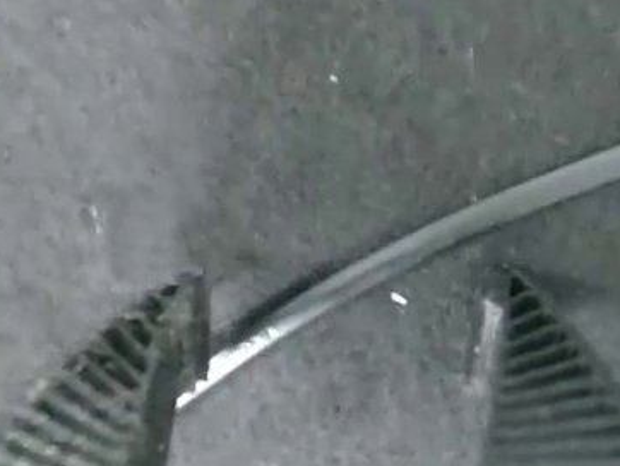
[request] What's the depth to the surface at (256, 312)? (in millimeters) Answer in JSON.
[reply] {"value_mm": 123}
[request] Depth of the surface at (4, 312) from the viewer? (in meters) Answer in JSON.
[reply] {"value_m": 0.129}
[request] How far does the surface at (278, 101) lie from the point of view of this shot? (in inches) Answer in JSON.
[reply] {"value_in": 4.5}
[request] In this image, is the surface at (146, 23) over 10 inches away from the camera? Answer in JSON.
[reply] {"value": false}
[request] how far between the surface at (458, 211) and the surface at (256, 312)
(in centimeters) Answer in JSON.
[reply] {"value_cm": 3.5}
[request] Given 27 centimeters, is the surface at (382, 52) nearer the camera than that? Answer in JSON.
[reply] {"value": true}
